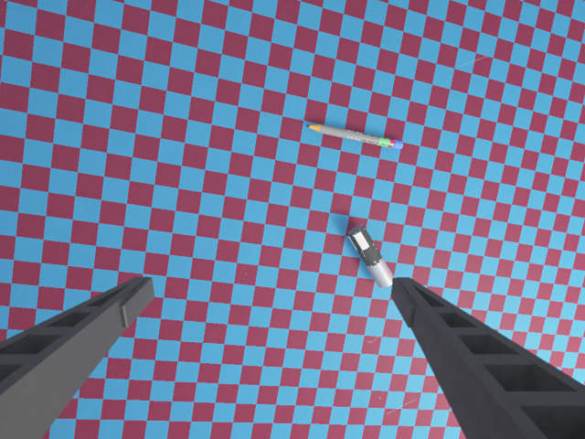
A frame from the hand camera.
With a tolerance of 4.4 cm, is the gripper pointed at the battery? Write 1 for yes and 0 for no. 0
Align with the pen: left or right? right
Which side of the fingers is the surface at (x=288, y=8) on, and how far over in centimetres? right 0.1 cm
Which gripper-frame move puts the fingers right at the surface at (x=440, y=403) in centimetres? right 17.1 cm, down 24.1 cm, forward 17.7 cm
